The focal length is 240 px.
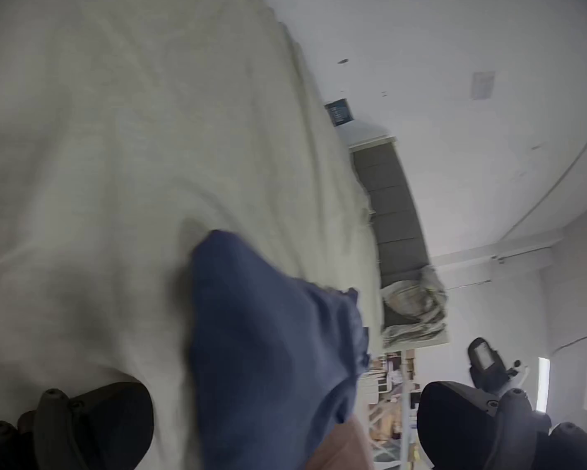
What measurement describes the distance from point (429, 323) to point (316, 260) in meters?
0.84

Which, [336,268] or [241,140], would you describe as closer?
[241,140]

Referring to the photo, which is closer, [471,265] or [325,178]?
[325,178]

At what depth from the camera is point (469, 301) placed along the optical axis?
168.27 inches

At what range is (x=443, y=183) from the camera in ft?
6.29

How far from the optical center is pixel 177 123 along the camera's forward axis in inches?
5.00

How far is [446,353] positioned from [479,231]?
2634mm

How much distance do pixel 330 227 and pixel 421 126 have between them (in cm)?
133.6

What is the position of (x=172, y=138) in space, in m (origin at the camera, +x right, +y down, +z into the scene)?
(-0.070, -0.059, 0.122)

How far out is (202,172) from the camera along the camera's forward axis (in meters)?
0.14

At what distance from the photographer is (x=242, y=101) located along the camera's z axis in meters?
0.22

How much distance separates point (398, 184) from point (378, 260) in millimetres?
452

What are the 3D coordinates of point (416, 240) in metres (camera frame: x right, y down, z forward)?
(0.605, 0.012, 1.066)

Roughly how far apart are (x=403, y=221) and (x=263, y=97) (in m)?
1.04

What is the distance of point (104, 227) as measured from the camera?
7.4 cm

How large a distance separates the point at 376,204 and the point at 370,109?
56.2 cm

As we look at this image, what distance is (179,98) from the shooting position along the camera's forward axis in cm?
13.0

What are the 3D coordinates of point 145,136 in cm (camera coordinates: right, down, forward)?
(-7.7, -5.5, 10.3)

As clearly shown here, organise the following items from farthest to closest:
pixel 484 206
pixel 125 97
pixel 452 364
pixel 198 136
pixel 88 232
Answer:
1. pixel 452 364
2. pixel 484 206
3. pixel 198 136
4. pixel 125 97
5. pixel 88 232

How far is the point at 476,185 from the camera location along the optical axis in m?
1.91

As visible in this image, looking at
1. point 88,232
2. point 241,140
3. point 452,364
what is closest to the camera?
point 88,232

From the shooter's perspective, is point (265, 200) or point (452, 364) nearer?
point (265, 200)

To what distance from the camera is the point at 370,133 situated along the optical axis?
1.38m
